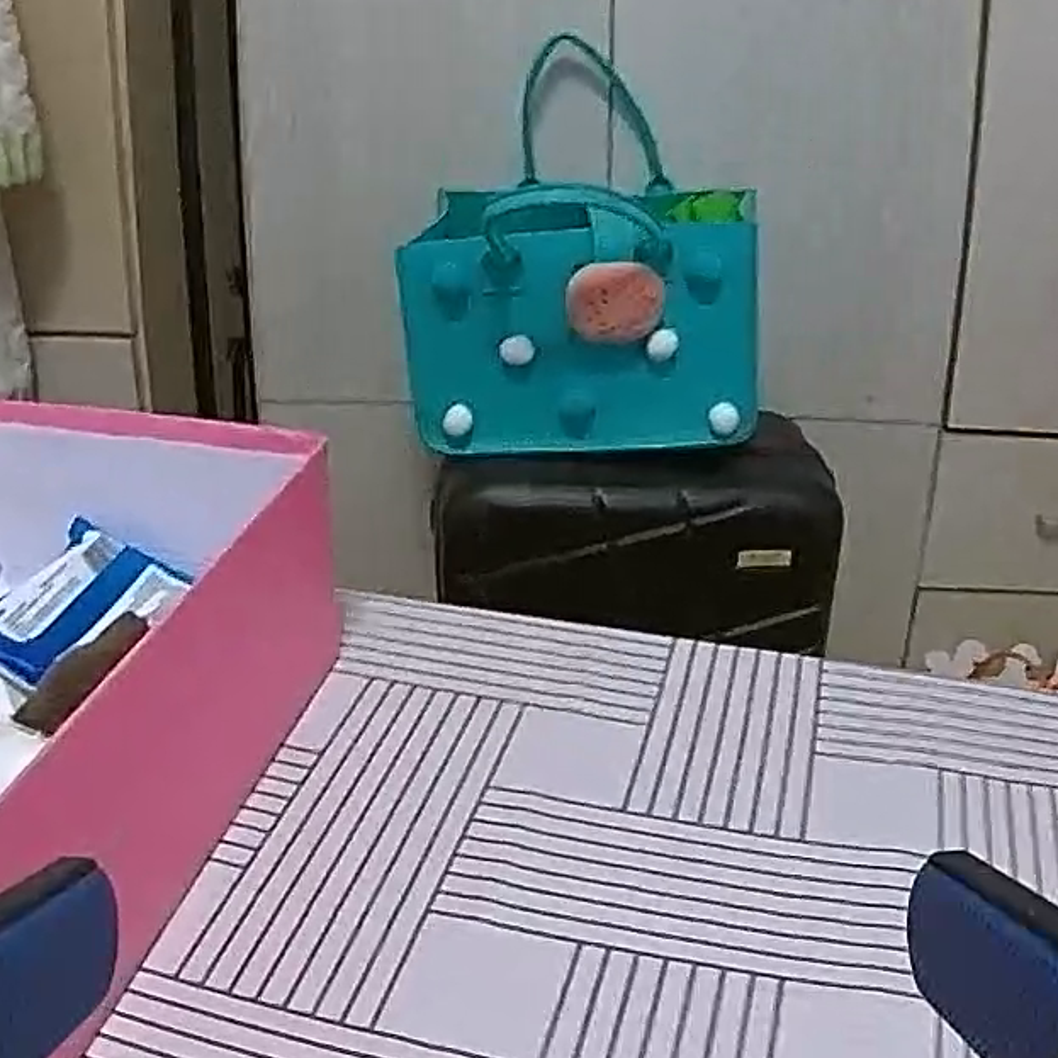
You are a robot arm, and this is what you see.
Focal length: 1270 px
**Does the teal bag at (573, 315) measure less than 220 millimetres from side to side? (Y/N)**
N

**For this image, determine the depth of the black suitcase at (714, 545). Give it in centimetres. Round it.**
I'd say 104 centimetres.

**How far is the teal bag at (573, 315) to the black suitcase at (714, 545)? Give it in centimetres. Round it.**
Looks like 22 centimetres.

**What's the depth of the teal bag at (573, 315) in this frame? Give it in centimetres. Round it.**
Approximately 98 centimetres.

